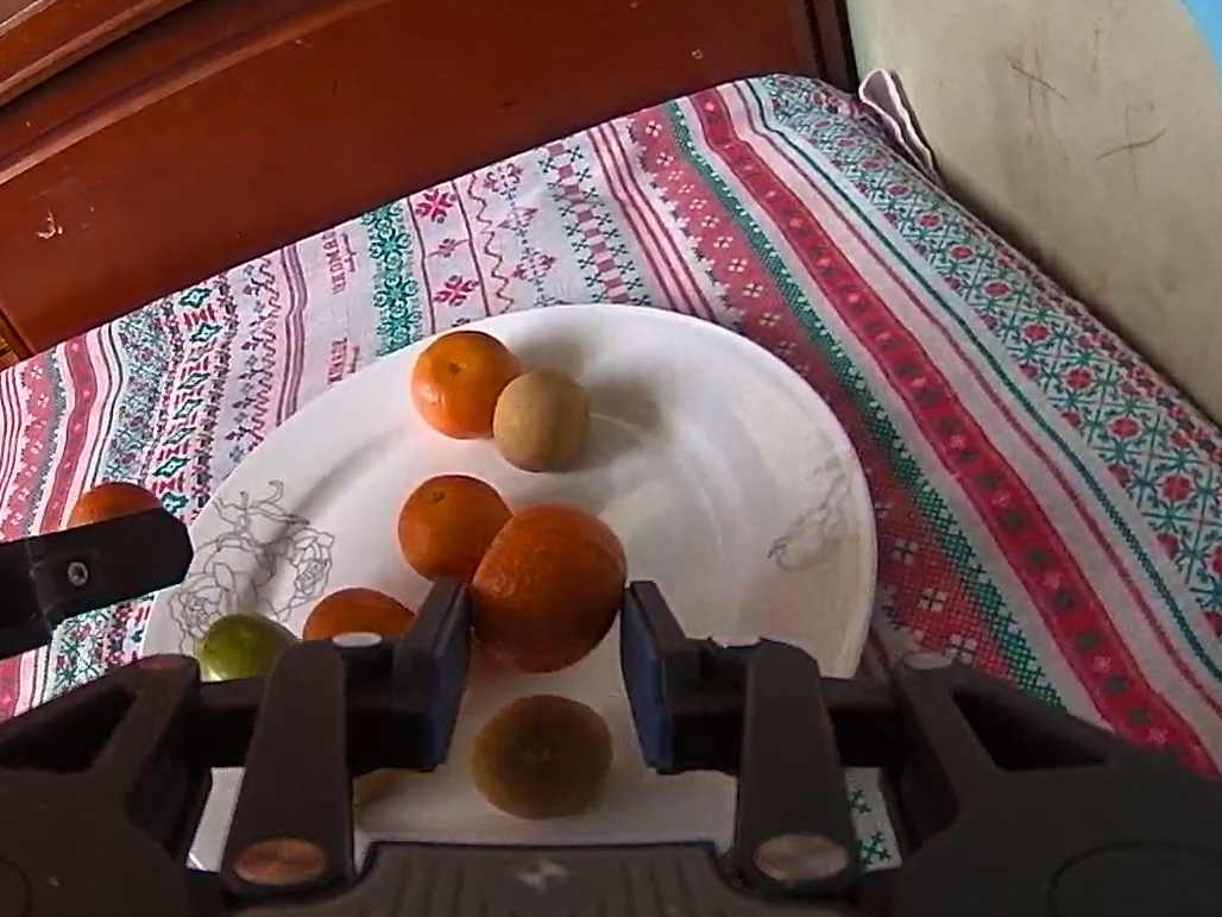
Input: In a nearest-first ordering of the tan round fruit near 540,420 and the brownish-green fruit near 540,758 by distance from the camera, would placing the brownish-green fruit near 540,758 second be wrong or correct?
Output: wrong
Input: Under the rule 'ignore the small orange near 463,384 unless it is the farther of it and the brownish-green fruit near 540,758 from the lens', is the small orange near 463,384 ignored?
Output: no
